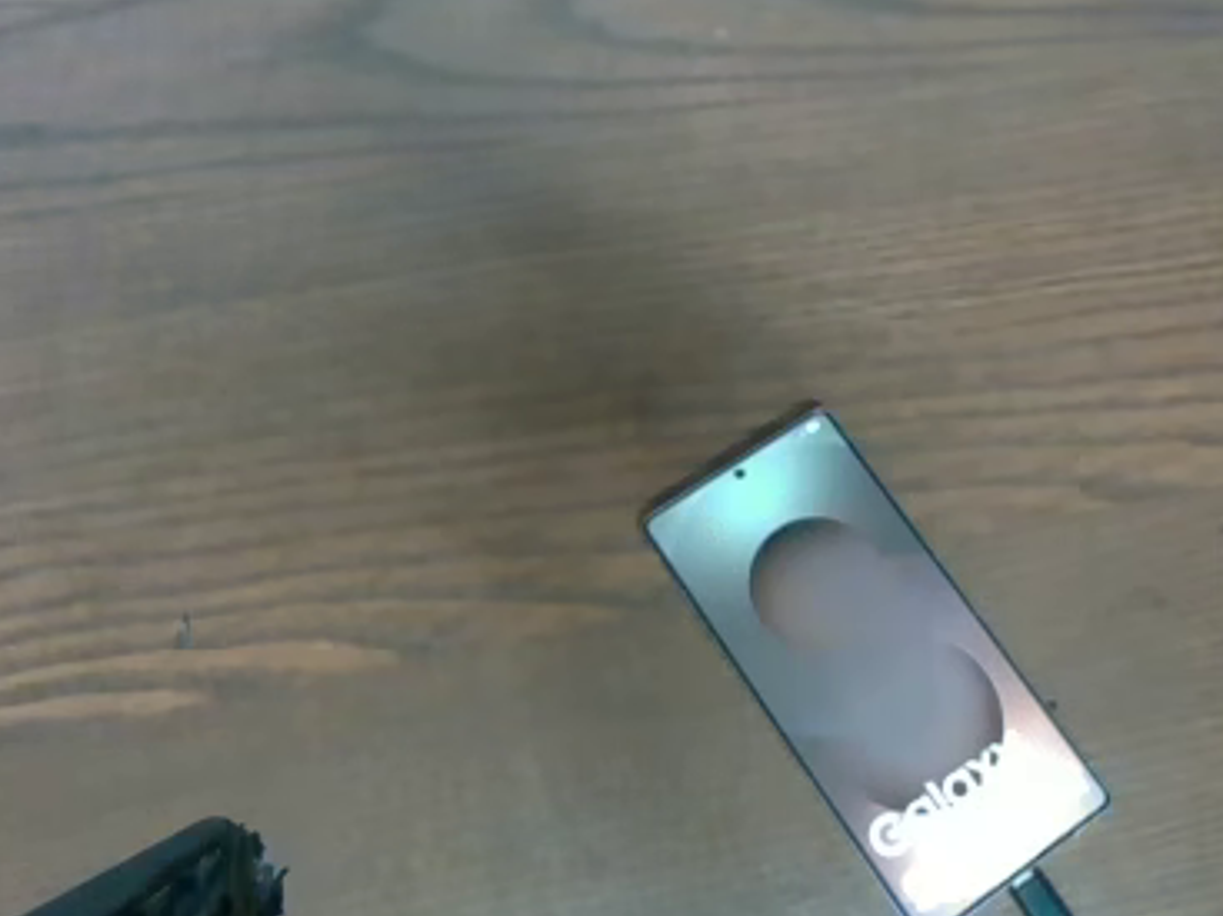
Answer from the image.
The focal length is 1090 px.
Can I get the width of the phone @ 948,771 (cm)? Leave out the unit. 7.3
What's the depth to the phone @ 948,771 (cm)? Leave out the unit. 34.4
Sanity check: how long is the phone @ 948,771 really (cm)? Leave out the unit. 16.6
